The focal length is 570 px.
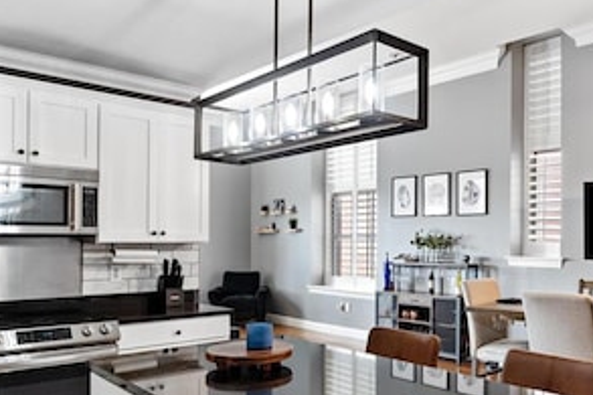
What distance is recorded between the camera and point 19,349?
3.16 m

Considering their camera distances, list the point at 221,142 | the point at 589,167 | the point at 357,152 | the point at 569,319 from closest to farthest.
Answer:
the point at 221,142
the point at 569,319
the point at 589,167
the point at 357,152

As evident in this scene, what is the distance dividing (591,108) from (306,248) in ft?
14.8

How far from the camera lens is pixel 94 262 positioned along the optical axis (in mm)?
4086

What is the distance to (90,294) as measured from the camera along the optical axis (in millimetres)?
4048

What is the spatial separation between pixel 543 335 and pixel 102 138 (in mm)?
3019

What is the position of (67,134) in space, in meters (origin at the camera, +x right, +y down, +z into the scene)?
(-1.35, -0.36, 3.85)

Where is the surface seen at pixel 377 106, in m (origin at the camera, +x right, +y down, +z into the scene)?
(0.28, -0.30, 1.92)

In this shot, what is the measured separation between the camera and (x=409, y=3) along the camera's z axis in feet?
10.9

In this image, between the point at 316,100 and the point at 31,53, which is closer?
the point at 316,100

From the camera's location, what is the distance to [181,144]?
4263mm

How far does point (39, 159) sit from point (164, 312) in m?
1.22

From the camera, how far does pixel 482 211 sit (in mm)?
5936

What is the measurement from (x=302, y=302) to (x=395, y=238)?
6.74 ft

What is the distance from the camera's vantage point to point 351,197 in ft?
26.2

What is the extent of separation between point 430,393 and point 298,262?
6800 millimetres

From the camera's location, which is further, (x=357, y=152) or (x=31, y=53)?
(x=357, y=152)

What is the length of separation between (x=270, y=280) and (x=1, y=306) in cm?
555

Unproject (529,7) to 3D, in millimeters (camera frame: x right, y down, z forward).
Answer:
(1904, -1538, 4524)

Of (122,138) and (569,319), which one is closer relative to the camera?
(569,319)

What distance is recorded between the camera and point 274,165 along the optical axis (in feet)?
29.9

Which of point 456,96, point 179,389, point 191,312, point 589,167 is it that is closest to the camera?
point 179,389

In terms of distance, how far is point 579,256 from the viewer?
495cm
